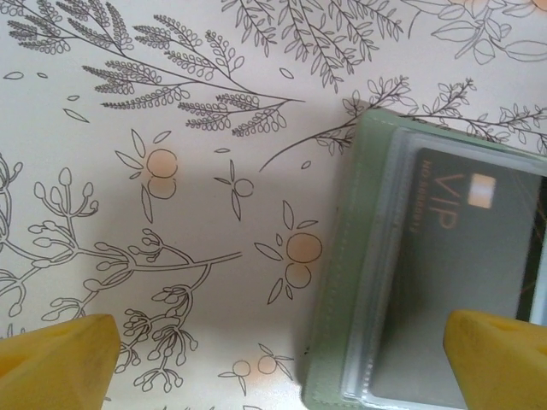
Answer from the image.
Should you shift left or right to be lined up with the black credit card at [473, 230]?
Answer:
right
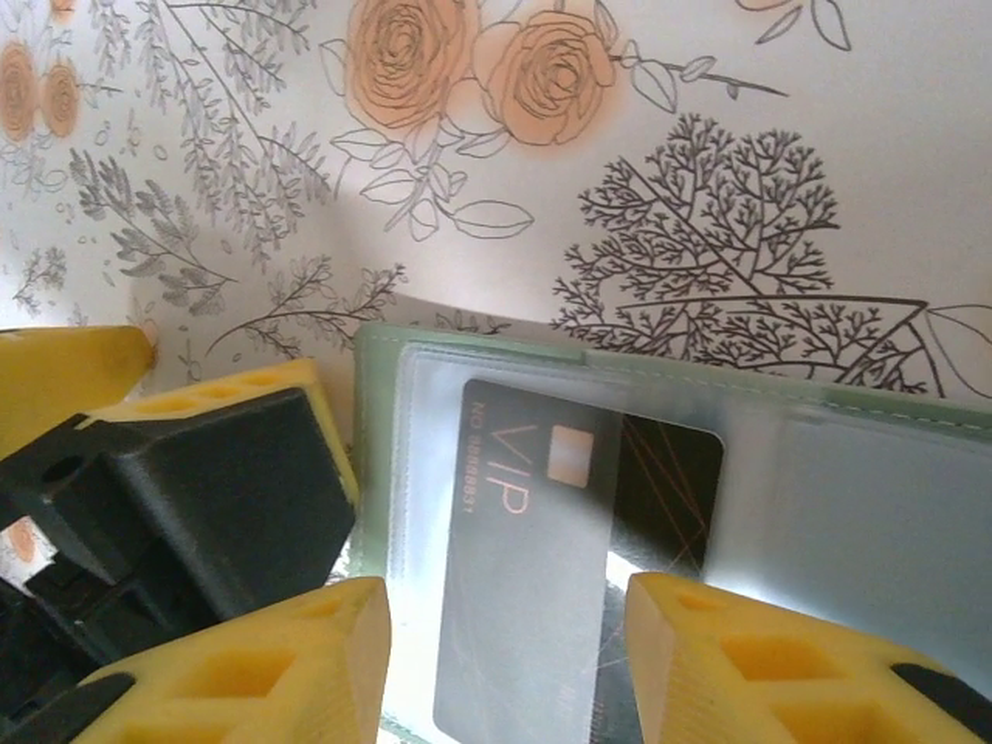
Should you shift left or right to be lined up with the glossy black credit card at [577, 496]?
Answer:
right
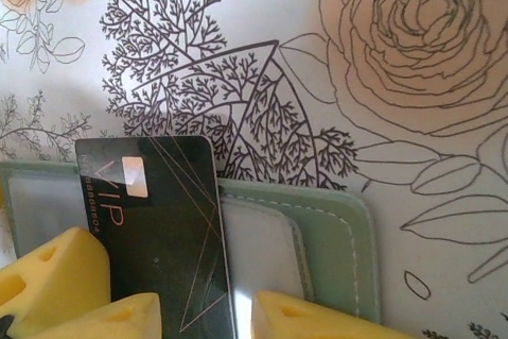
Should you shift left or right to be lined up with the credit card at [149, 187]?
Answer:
left
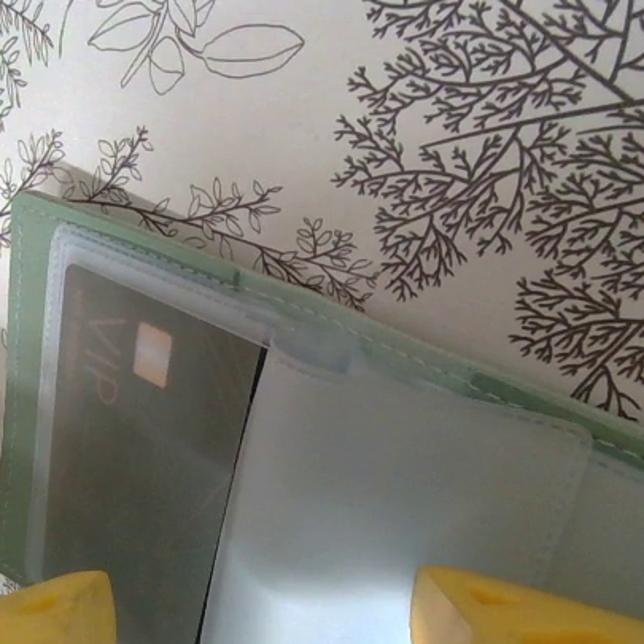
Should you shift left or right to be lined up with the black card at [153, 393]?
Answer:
left
